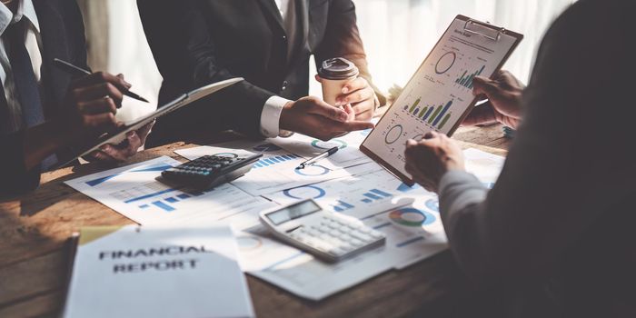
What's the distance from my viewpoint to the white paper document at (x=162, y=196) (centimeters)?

119.7 cm.

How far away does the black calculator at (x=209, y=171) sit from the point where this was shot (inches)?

48.2 in.

